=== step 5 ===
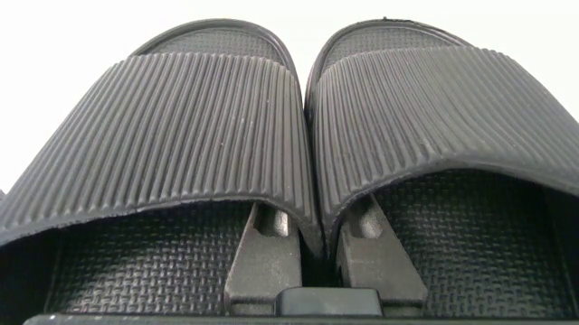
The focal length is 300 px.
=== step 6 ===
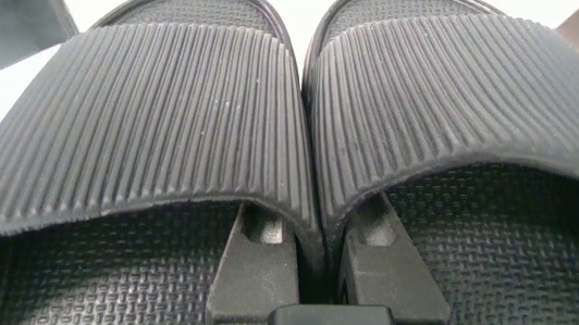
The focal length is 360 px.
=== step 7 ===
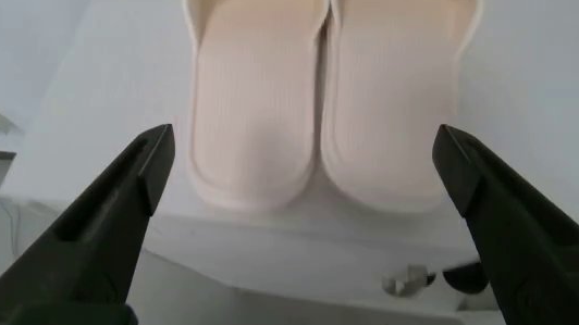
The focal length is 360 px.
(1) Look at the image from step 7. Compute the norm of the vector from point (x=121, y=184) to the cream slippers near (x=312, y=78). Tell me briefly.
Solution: About 16.4cm.
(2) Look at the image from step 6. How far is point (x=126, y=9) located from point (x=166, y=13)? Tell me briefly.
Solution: 1.4cm
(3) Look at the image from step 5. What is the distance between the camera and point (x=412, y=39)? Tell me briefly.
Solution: Looks like 14.5cm.
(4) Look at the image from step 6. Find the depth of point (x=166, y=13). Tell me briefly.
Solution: Around 13.2cm.
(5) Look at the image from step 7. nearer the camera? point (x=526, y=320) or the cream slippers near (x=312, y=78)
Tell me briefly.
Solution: Should be point (x=526, y=320).
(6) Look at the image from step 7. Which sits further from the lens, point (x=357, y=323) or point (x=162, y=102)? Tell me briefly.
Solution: Point (x=357, y=323).
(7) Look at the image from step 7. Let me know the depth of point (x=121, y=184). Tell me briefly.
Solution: Point (x=121, y=184) sits about 9.6cm away.
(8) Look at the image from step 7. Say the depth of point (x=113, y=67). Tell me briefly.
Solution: It's 26.1cm away.
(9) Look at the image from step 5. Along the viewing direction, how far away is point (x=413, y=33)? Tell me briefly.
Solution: Close to 14.8cm.
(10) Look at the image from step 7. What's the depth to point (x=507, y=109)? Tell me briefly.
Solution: Approximately 25.2cm.
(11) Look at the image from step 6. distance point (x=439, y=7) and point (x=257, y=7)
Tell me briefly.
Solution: Roughly 7.2cm.
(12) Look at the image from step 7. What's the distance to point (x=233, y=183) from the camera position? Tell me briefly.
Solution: The depth is 21.0cm.
